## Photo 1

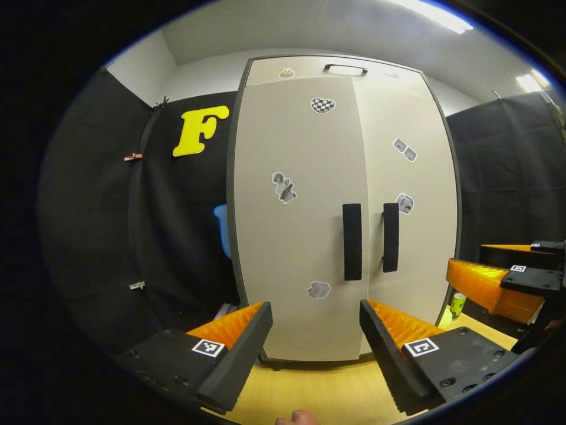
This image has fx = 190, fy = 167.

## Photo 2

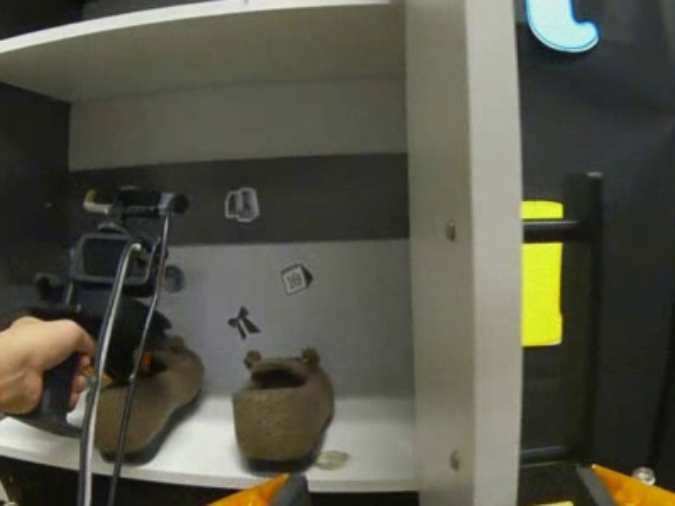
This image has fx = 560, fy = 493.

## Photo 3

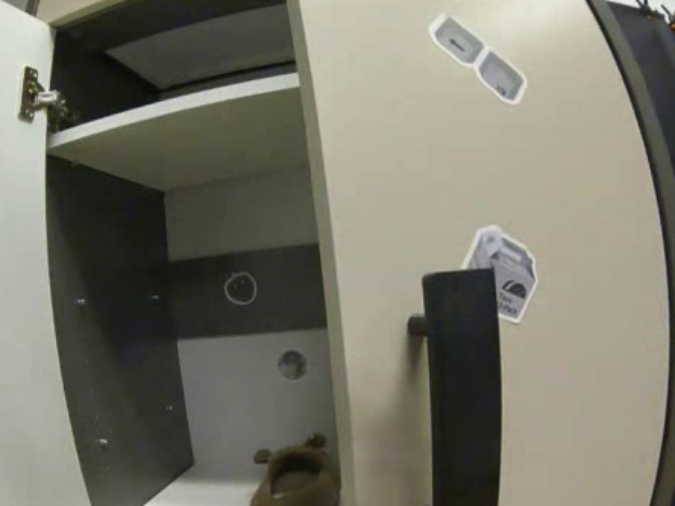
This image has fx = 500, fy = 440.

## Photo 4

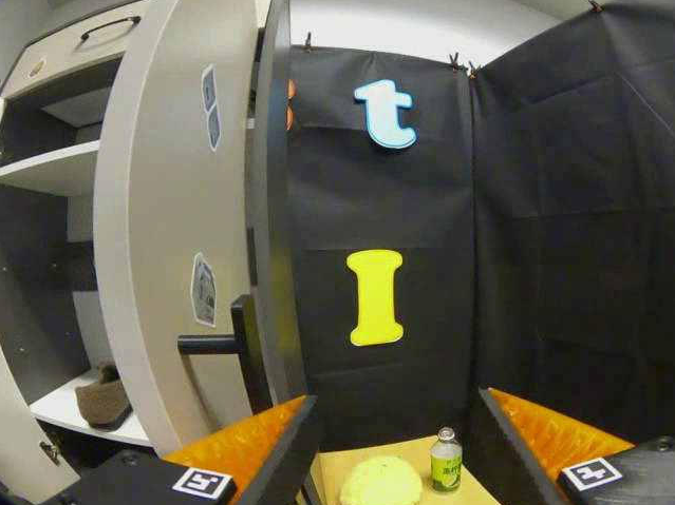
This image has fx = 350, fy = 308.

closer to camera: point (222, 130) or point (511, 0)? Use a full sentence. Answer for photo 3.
Point (222, 130) and point (511, 0) differ in depth, and the closer of them is point (511, 0).

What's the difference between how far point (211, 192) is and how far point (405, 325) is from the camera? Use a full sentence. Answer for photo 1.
Along the optical axis, point (211, 192) is offset behind point (405, 325) by 81.5 centimetres.

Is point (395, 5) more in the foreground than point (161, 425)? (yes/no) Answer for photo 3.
Yes

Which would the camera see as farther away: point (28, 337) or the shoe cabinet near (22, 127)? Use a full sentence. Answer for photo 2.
Of point (28, 337) and the shoe cabinet near (22, 127), the one with the larger depth is the shoe cabinet near (22, 127).

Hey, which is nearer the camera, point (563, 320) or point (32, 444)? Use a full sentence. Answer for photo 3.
Between point (563, 320) and point (32, 444), the lens is nearest to point (563, 320).

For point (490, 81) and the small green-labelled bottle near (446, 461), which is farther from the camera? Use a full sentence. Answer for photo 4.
Between the small green-labelled bottle near (446, 461) and point (490, 81), the one that lies farther from the camera is point (490, 81).

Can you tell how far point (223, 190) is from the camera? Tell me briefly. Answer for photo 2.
The z-distance from the camera to point (223, 190) is 71.7 centimetres.

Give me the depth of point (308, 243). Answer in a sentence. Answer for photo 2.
The distance between the camera and point (308, 243) comes out to 71.2 centimetres.

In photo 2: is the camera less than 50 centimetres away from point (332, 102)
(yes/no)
No

